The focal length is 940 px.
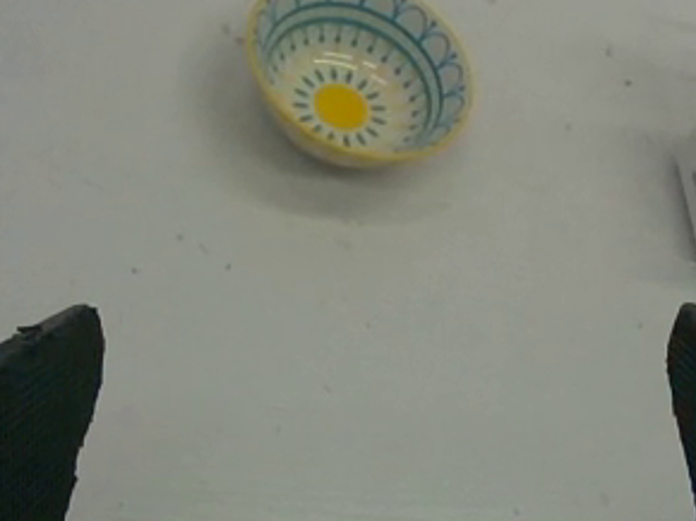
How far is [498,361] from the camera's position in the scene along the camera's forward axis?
1.579 feet

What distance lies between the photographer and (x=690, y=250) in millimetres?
556

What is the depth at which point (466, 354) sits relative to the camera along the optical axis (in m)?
0.479

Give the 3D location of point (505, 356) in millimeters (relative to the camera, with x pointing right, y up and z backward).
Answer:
(82, -50, -484)

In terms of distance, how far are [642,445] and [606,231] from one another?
0.129 meters

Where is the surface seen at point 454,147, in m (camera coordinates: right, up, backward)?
(0.063, 0.066, -0.541)

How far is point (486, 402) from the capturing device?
46.9 cm

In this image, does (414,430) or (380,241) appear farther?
(380,241)

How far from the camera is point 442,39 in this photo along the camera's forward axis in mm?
509

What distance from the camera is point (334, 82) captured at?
526mm

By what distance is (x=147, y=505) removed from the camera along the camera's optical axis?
0.402m

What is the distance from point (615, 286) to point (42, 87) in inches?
12.88

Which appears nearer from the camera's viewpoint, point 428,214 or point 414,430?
point 414,430

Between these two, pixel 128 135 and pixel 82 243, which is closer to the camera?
pixel 82 243

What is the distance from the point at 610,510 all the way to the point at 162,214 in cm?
26.5

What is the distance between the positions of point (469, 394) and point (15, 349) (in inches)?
14.14

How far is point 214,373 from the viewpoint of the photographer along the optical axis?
0.437 meters

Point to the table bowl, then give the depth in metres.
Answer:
(358, 66), 0.531 metres
